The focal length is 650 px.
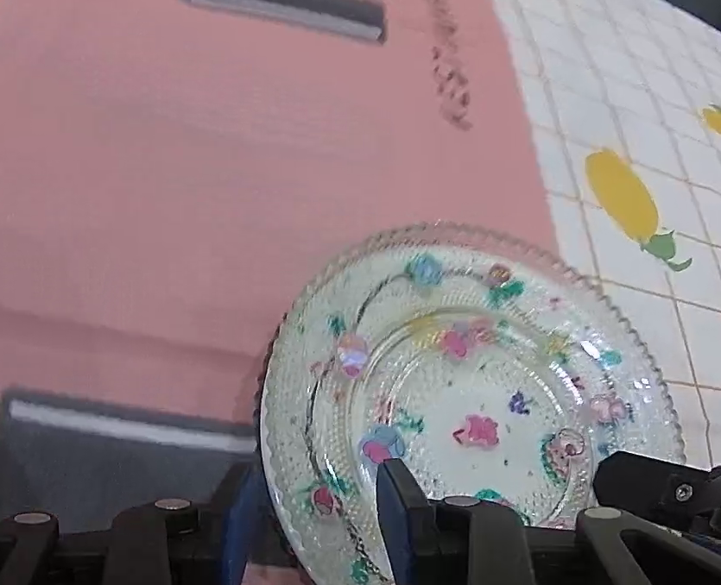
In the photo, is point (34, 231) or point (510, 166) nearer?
point (34, 231)

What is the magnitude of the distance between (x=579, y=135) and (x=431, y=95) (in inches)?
3.68

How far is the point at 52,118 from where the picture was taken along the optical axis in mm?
237

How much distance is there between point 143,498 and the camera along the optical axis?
0.569 ft

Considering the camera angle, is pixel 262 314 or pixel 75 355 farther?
pixel 262 314

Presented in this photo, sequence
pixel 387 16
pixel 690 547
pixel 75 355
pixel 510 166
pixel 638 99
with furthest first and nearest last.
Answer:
pixel 638 99 → pixel 387 16 → pixel 510 166 → pixel 75 355 → pixel 690 547

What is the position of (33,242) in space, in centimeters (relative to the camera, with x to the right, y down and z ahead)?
(-11.4, -1.9, 20.6)

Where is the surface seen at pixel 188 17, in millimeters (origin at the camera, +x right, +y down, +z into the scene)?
(-84, -139, 296)

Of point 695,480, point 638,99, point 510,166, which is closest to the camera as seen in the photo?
point 695,480

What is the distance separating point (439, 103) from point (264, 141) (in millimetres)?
102

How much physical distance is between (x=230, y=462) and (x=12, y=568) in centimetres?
11.9

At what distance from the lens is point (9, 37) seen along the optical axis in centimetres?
25.6

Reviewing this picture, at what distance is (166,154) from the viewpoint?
245 millimetres

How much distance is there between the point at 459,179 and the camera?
0.949 ft

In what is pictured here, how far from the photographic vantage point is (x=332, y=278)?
208mm

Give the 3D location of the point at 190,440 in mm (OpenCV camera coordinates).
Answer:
(-52, 45, 188)

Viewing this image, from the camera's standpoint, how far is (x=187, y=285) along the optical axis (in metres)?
0.217

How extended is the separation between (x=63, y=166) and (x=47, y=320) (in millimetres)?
68

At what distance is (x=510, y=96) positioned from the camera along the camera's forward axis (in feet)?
1.127

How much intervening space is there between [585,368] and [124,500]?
164 mm

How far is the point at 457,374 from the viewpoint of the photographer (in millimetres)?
211

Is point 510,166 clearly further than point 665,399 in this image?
Yes

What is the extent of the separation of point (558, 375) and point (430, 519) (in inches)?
5.23
